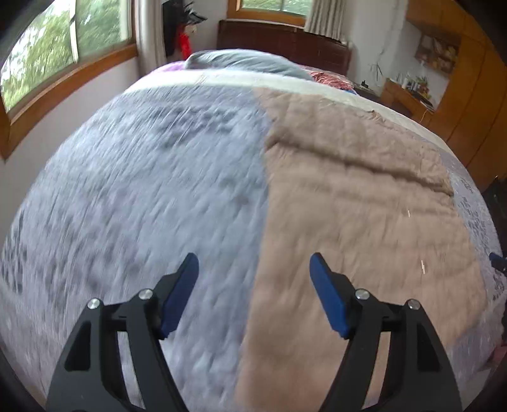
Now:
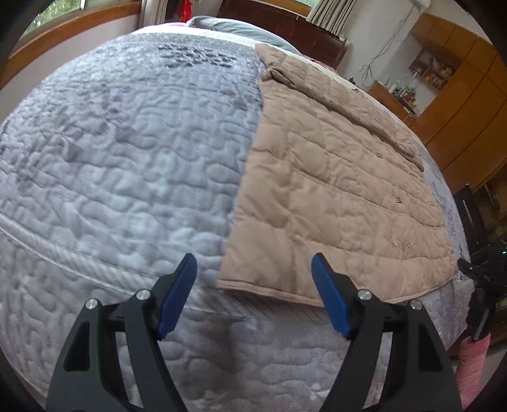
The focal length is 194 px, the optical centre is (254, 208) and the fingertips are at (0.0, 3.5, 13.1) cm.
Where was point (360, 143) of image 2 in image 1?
[384, 206]
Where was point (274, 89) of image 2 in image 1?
[280, 162]
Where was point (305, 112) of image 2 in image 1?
[318, 192]
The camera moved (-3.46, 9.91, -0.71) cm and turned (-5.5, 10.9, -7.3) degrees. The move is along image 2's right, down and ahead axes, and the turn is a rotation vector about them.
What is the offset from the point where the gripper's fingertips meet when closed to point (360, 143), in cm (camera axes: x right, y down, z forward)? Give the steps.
In image 1: (384, 206)
Lens distortion: too large to triangulate
Depth ≈ 26.0 cm
Right of the camera ≈ 16.7 cm
Down from the camera ≈ -10.3 cm
From the fingertips = (right, down, depth) - fingertips = (16.7, -10.3, 26.0) - (0.0, 3.5, 13.1) = (16.7, -13.8, 12.9) cm
Between the fingers? no
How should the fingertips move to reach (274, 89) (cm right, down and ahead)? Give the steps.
In image 1: (280, 162)
Lens distortion: too large to triangulate
Depth ≈ 24.1 cm
Right of the camera ≈ 2.9 cm
Down from the camera ≈ -17.2 cm
From the fingertips = (right, down, depth) - fingertips = (2.9, -17.2, 24.1) - (0.0, 3.5, 13.1) = (2.9, -20.7, 11.0) cm
Between the fingers? no
